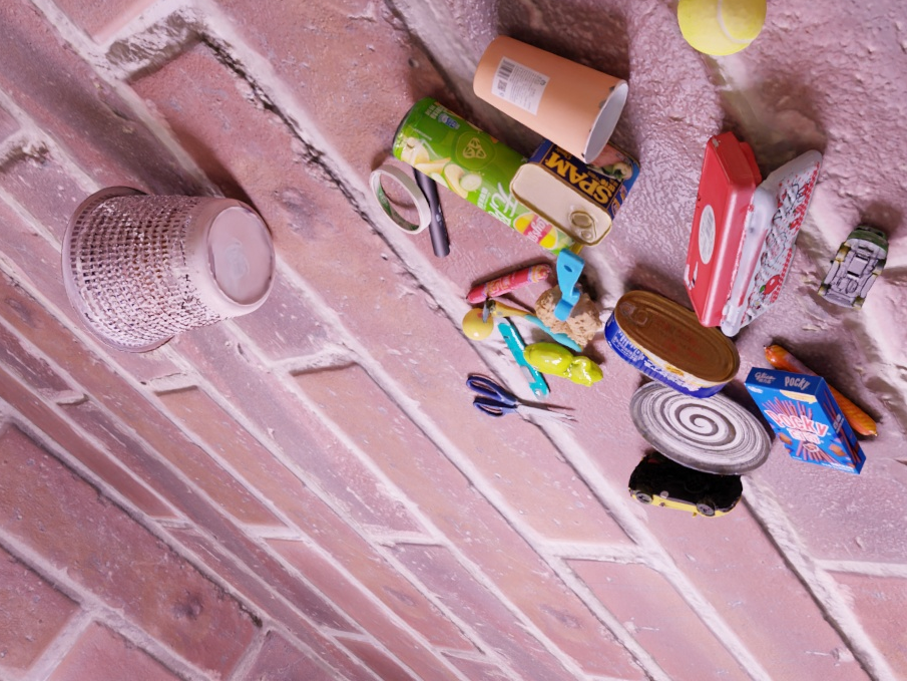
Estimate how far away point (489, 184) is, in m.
0.887
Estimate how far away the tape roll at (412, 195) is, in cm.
104.3
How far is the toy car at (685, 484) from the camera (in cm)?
119.7
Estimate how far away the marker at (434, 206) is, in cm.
104.6
